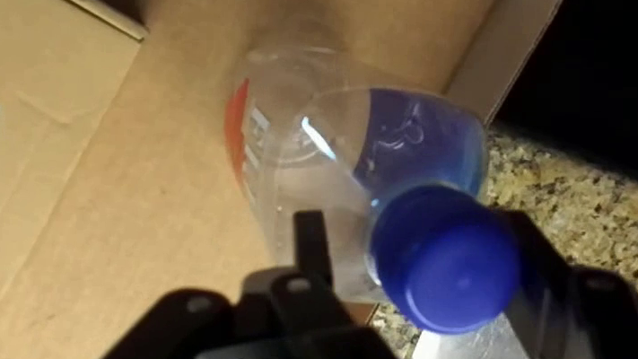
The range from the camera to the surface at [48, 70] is 0.249 m.
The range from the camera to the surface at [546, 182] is 0.368 m.
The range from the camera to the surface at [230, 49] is 0.291 m.
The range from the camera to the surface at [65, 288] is 0.301 m.
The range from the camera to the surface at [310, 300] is 0.122 m.
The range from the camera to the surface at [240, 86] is 0.279 m.
